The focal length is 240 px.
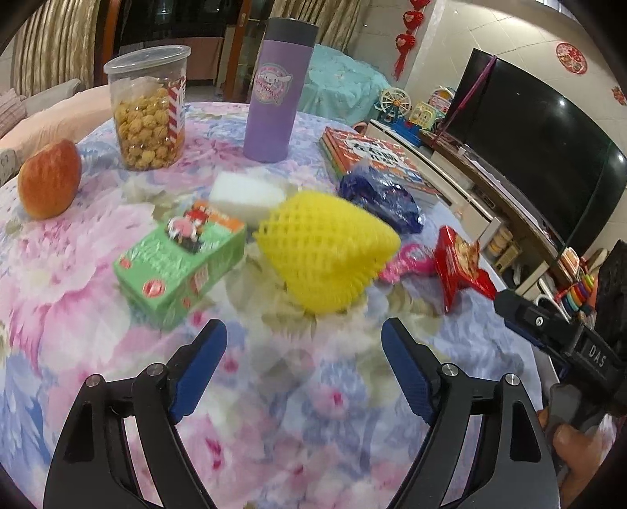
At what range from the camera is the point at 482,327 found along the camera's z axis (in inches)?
7.63

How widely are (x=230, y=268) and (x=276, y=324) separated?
0.180 ft

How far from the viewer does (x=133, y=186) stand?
0.712 ft

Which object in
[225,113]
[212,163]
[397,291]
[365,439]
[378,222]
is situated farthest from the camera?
[225,113]

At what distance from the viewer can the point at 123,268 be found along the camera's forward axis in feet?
0.382

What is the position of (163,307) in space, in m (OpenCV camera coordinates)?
(-0.075, 0.027, 0.115)

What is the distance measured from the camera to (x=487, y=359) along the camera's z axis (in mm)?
170

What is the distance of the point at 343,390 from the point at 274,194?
170mm

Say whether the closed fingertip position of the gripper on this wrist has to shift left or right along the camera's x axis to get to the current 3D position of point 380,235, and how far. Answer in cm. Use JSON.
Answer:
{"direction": "right", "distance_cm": 4.9}

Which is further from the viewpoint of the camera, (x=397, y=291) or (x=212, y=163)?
(x=212, y=163)

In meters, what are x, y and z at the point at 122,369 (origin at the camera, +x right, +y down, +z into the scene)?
(-0.109, 0.068, 0.106)

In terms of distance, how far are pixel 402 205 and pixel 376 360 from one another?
0.169 m

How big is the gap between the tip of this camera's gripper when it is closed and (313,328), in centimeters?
3.1

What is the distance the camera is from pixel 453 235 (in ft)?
0.663

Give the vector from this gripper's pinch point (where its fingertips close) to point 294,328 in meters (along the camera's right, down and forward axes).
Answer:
(-0.004, 0.011, 0.024)

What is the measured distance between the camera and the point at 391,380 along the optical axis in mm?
144

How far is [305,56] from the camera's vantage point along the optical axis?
0.211 m

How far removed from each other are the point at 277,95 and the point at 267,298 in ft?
0.757

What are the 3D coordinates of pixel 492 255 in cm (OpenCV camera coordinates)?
(105.1, -1.8, 102.7)

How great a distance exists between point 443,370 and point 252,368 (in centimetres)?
10.6

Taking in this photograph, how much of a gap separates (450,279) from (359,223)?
112 mm

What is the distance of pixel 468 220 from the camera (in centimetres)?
108.9

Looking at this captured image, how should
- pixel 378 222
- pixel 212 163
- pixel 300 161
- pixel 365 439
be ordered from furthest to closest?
pixel 300 161 → pixel 212 163 → pixel 378 222 → pixel 365 439

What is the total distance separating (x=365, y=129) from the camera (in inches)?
65.51

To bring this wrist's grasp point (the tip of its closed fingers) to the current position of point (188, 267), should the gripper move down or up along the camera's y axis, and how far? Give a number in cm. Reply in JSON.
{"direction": "up", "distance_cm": 3.0}

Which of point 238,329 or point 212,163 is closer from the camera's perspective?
point 238,329

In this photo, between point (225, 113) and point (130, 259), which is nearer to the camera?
point (130, 259)
